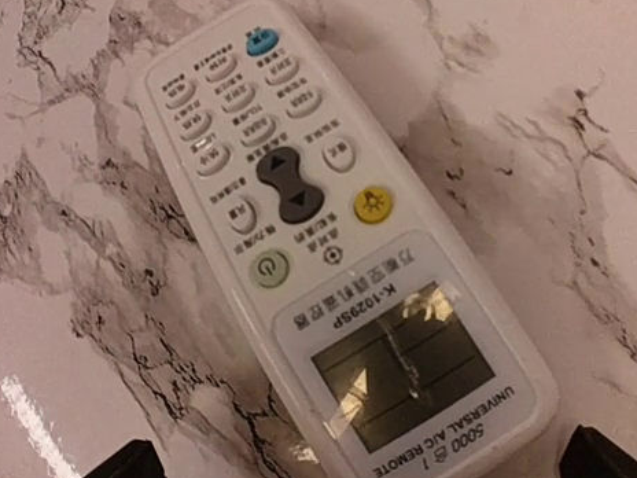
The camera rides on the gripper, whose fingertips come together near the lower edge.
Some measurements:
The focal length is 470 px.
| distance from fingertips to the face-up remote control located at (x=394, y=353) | 1.1 in |
